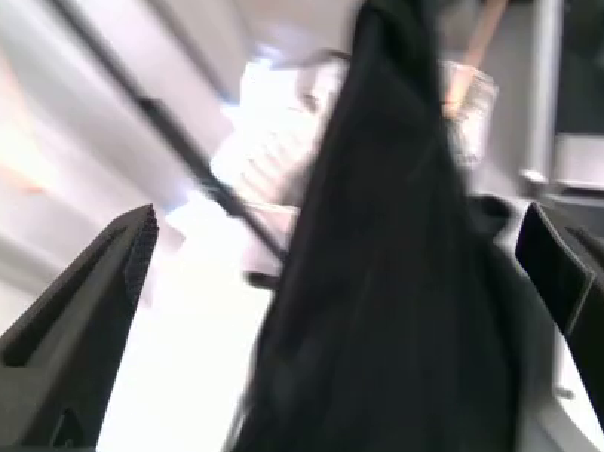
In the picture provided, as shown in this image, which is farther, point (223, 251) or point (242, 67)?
point (242, 67)

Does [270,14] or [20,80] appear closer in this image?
[20,80]

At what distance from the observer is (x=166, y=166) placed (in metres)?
1.449

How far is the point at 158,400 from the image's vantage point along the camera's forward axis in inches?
49.59

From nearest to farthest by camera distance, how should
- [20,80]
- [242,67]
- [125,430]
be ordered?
1. [20,80]
2. [125,430]
3. [242,67]

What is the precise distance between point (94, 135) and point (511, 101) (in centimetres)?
114.3

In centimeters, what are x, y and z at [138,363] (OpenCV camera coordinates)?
(-45.2, 38.3, 132.7)

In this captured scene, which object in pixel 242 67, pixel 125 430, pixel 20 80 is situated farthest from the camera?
pixel 242 67

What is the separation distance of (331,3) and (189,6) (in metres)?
0.451

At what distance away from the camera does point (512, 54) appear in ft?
4.822

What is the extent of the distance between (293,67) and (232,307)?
3.137ft

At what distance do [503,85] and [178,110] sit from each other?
38.22 inches

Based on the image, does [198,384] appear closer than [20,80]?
No

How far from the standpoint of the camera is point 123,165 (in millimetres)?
1312

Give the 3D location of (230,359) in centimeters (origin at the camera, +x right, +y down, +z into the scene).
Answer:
(-18.7, 35.2, 126.3)

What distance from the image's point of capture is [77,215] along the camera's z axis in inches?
46.97

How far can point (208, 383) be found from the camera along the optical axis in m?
1.246

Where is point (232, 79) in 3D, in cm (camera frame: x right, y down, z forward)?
(-24.6, -52.0, 171.4)

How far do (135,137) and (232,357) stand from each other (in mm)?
659

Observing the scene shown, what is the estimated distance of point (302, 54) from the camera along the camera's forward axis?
1749 millimetres

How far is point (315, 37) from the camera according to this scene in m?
1.681

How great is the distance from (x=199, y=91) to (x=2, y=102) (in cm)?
65.0

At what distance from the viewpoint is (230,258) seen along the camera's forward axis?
1.427 metres
